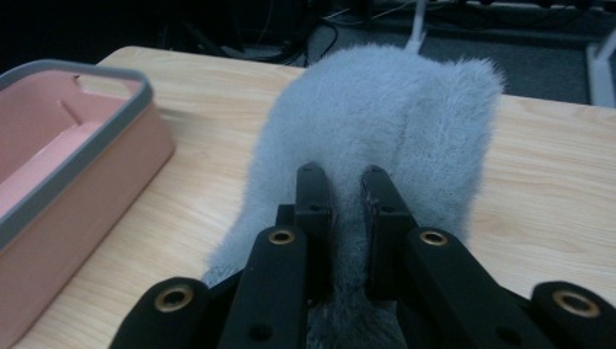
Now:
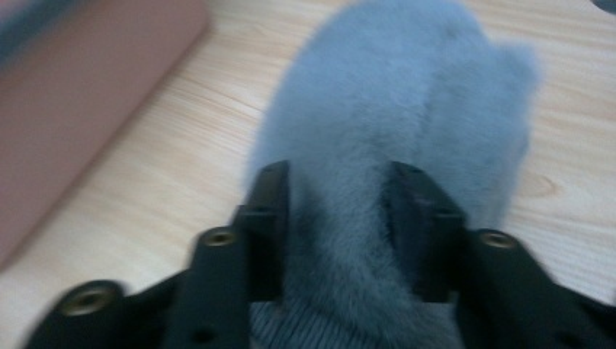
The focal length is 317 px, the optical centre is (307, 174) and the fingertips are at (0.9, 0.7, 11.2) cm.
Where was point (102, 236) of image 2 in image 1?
[93, 312]
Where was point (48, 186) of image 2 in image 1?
[55, 279]
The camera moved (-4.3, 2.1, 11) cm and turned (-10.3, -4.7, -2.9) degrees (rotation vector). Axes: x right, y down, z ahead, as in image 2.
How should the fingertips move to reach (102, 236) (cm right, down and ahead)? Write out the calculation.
In image 1: (93, 312)
Lens distortion: small
Corrected for the turn = (93, 312) rotated by (10.3, 4.7, 2.9) degrees = (134, 235)
Disparity in x = 134 - 102 = 32 px
Pixels from centre = 134 - 307 = -173 px
Depth = (focal length * move right - pixels from centre * move ahead) / disparity = (317 * (-4.3) - (-173) * 11) / 32 = (-1363.1 - (-1903)) / 32 = 539.9 / 32 = 16.9 cm
Right of the camera = (x - centre x) * depth / focal length = (102 - 307) * 16.9 / 317 = -10.9 cm
Down from the camera = (y - centre y) * depth / focal length = (236 - 174) * 16.9 / 317 = 3.3 cm
From the fingertips = (right, down, depth) - fingertips = (-10.9, 3.3, 16.9) - (0.9, 0.7, 11.2) = (-11.8, 2.6, 5.7) cm
Between the fingers? no
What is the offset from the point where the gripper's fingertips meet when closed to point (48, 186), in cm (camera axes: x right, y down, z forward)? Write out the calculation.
In image 1: (55, 279)
Lens distortion: small
Corrected for the turn = (55, 279) rotated by (10.3, 4.7, 2.9) degrees = (100, 204)
Disparity in x = 100 - 48 = 52 px
Pixels from centre = 100 - 307 = -207 px
Depth = (focal length * move right - pixels from centre * move ahead) / disparity = (317 * (-4.3) - (-207) * 11) / 52 = (-1363.1 - (-2277)) / 52 = 913.9 / 52 = 17.6 cm
Right of the camera = (x - centre x) * depth / focal length = (48 - 307) * 17.6 / 317 = -14.4 cm
Down from the camera = (y - centre y) * depth / focal length = (186 - 174) * 17.6 / 317 = 0.7 cm
From the fingertips = (right, down, depth) - fingertips = (-14.4, 0.7, 17.6) - (0.9, 0.7, 11.2) = (-15.3, 0.0, 6.4) cm
Between the fingers? no
